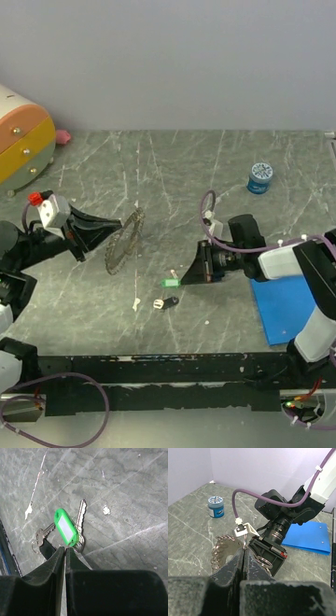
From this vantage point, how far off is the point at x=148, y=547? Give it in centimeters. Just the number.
10.7
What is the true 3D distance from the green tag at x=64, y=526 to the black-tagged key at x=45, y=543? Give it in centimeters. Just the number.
5.2
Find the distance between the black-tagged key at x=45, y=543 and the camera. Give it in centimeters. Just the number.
20.0
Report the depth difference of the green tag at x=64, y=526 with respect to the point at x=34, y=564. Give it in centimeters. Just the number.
-7.5
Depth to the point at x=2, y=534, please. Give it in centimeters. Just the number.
35.1
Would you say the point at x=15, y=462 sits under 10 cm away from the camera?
No.
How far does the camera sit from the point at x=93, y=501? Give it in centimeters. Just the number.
13.7
